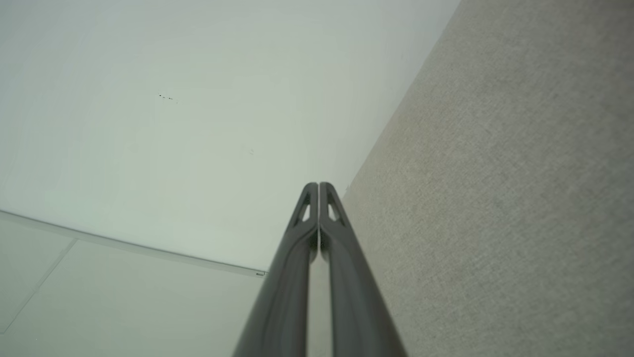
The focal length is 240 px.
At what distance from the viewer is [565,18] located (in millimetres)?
161

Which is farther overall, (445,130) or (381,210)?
(381,210)

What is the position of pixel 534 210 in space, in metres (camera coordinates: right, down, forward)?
(0.139, 0.023, 0.149)

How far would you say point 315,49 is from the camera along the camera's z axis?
547 mm

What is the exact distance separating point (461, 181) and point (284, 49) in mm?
494

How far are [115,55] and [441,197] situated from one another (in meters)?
0.794

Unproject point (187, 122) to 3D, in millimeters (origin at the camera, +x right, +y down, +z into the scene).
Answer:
(-366, -150, 683)

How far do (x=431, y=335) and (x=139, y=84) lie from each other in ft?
2.642

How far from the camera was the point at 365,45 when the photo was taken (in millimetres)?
534

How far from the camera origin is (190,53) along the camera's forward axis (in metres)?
0.576

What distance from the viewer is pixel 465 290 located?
180mm

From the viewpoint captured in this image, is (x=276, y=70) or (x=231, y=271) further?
(x=231, y=271)

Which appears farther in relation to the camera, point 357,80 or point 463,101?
point 357,80

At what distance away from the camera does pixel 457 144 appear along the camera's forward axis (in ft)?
0.753

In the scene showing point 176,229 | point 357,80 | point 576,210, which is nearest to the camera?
point 576,210

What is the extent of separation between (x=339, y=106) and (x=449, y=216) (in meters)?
0.463

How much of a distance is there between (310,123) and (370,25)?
0.263 m

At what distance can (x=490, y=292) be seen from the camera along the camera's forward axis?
0.162 m

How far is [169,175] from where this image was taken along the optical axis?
0.802 m

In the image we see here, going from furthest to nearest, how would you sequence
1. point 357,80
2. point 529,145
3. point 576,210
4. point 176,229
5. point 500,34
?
point 176,229 → point 357,80 → point 500,34 → point 529,145 → point 576,210

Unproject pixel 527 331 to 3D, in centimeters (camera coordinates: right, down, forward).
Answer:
(12.6, 9.3, 13.6)

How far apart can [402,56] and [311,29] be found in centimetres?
21.0

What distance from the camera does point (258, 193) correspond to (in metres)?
0.814
